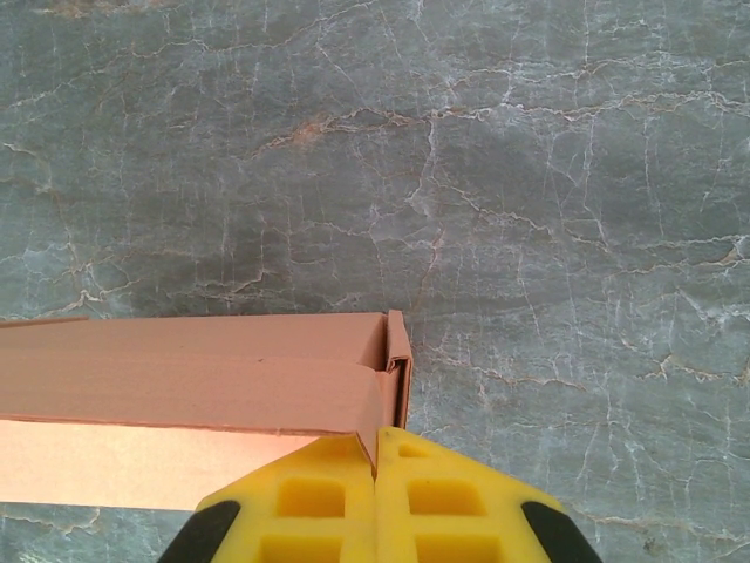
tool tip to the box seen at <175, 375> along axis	10 millimeters.
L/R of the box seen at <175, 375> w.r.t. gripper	Left.
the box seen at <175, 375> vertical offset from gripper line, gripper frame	Up: 11 millimeters.
